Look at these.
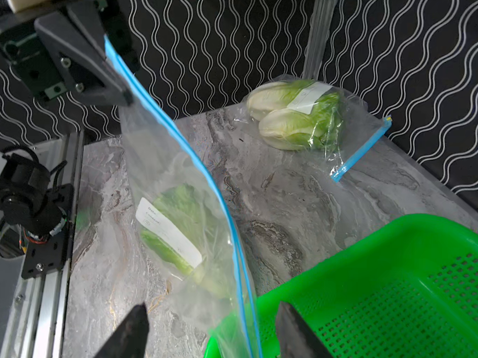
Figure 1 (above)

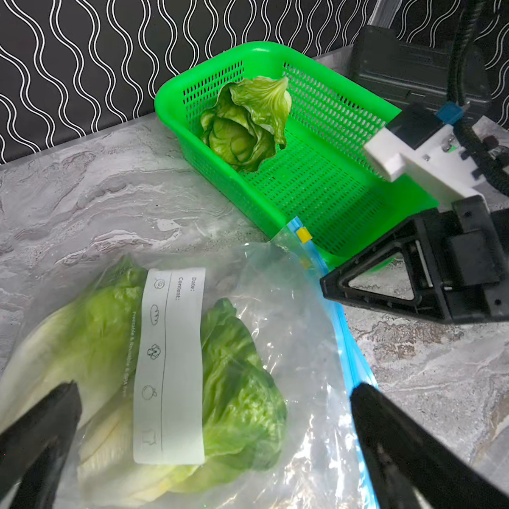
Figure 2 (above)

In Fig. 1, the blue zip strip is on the left.
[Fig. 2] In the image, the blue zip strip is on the right.
